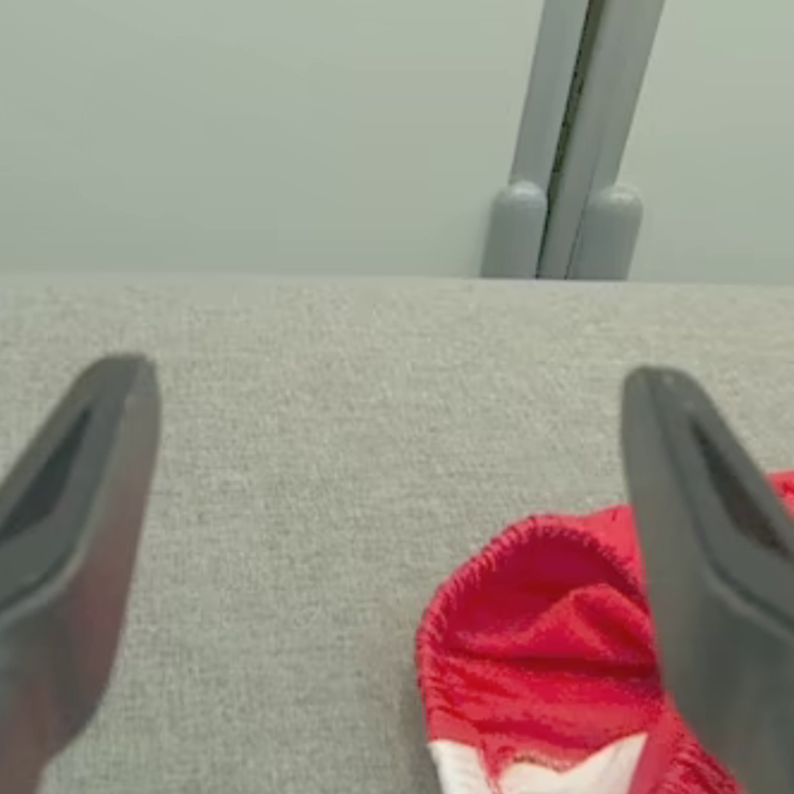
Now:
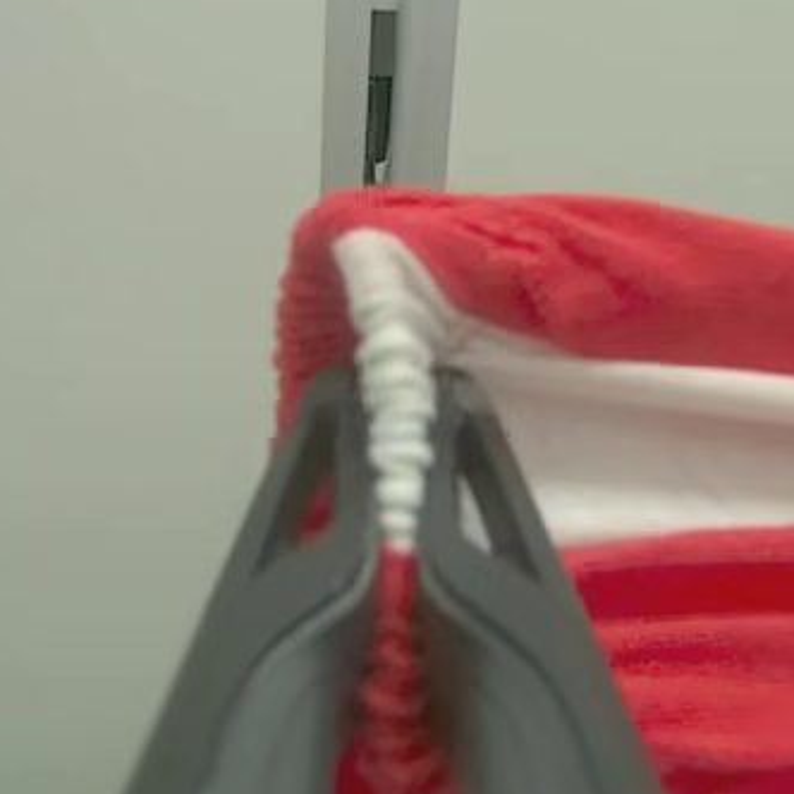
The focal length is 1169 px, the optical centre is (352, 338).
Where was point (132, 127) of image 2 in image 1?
out of view
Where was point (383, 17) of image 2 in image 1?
out of view
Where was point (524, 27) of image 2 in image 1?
out of view
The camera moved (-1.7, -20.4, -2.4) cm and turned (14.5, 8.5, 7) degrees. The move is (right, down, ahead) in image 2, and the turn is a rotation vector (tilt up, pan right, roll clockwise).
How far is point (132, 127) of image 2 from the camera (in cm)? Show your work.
Same point in image 1: out of view, so can't triangulate
Depth ≈ 52.0 cm
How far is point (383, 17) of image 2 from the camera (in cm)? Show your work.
Same point in image 1: out of view, so can't triangulate
Depth ≈ 55.5 cm
